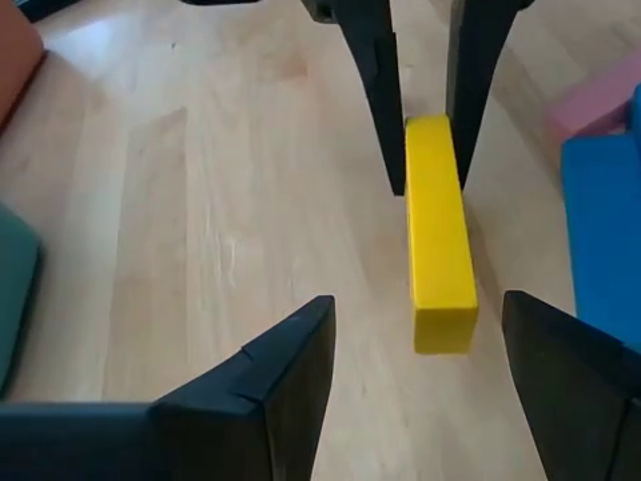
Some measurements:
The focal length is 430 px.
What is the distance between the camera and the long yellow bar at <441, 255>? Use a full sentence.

The long yellow bar at <441, 255> lies at roughly 10.6 cm from the camera.

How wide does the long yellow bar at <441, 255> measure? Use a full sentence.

The real width of the long yellow bar at <441, 255> is roughly 1.4 cm.

